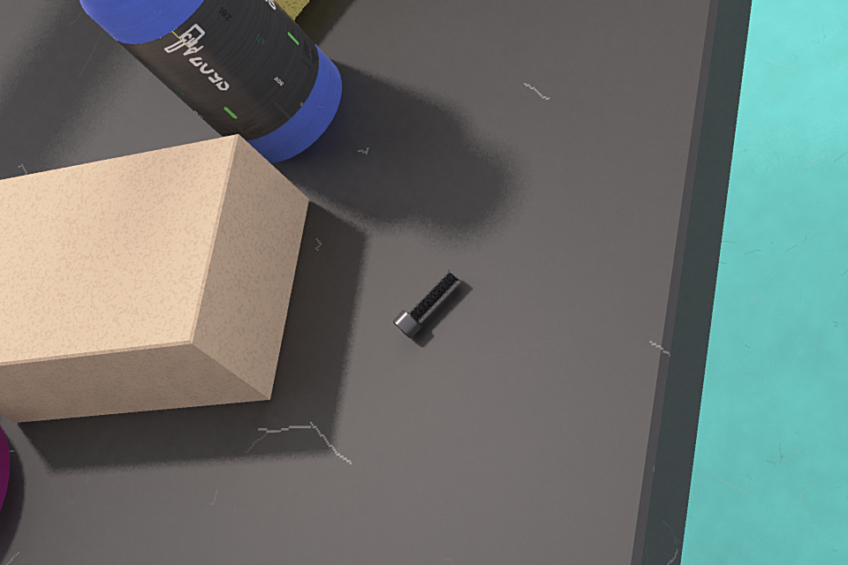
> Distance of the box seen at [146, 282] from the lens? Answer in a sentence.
The camera sees the box seen at [146, 282] at a depth of 47.7 centimeters.
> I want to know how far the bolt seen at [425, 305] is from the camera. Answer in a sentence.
The camera sees the bolt seen at [425, 305] at a depth of 46.9 centimeters.
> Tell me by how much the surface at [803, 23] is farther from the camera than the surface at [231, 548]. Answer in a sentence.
Relative to the camera, the surface at [803, 23] is deeper than the surface at [231, 548] by 92.8 centimeters.
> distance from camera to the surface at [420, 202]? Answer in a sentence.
The surface at [420, 202] sits 49.6 centimeters from the camera.
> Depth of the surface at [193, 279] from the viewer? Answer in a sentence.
The surface at [193, 279] sits 46.7 centimeters from the camera.
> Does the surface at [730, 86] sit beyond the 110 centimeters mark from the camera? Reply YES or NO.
NO
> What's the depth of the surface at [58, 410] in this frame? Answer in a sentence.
The estimated depth of the surface at [58, 410] from the camera is 52.2 centimeters.
